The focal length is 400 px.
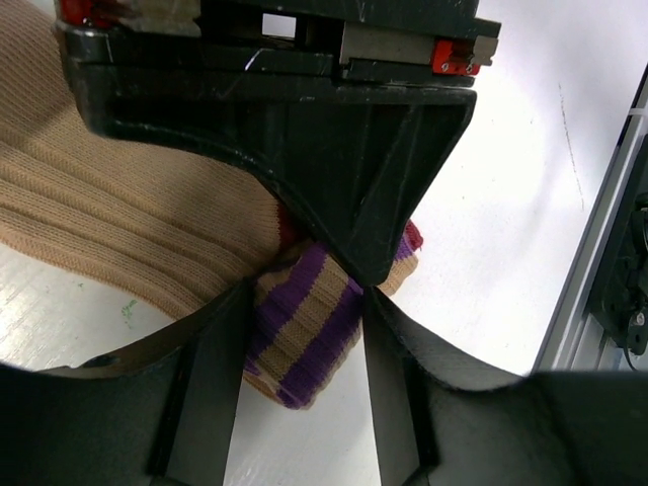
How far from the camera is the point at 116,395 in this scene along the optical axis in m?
0.05

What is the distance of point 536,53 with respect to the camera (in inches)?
11.59

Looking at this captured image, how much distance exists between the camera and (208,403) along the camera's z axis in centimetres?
9.5

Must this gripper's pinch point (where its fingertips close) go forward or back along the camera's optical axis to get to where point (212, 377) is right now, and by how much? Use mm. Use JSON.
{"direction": "back", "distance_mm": 53}

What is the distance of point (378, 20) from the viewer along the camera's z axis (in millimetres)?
79

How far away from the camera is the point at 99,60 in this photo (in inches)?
2.38

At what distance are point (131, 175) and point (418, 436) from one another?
13.2 centimetres

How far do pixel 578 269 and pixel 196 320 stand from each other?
0.29 m

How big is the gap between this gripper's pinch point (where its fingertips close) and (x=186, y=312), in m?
0.05

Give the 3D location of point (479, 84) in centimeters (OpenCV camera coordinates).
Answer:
(10.3, -10.6, 25.8)

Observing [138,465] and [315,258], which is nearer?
[138,465]

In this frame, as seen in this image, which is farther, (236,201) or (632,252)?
(632,252)

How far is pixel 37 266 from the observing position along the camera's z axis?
0.13 m

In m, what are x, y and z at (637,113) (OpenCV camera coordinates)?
(0.293, -0.123, 0.365)

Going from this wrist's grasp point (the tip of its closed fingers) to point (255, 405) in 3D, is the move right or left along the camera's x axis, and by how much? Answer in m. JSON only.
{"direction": "left", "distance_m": 0.022}

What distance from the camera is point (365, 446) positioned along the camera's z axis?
18.9cm

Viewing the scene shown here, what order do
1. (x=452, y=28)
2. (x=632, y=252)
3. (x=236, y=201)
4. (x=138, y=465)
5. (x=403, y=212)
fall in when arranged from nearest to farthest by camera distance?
(x=138, y=465) → (x=452, y=28) → (x=403, y=212) → (x=236, y=201) → (x=632, y=252)

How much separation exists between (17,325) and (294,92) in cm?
12.1

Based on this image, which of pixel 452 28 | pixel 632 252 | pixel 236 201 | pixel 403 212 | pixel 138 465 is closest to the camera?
pixel 138 465

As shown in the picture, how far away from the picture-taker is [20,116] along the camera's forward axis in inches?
5.12

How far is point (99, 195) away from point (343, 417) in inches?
5.52

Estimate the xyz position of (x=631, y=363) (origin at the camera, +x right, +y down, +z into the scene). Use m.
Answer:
(0.238, 0.091, 0.302)

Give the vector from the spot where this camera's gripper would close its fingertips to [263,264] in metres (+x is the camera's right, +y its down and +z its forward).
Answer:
(-0.018, -0.010, 0.012)

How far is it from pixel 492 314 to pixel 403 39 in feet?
0.64

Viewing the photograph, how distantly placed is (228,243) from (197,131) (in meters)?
0.09

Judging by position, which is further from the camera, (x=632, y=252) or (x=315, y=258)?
(x=632, y=252)

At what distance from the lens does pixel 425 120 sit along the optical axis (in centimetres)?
11.4
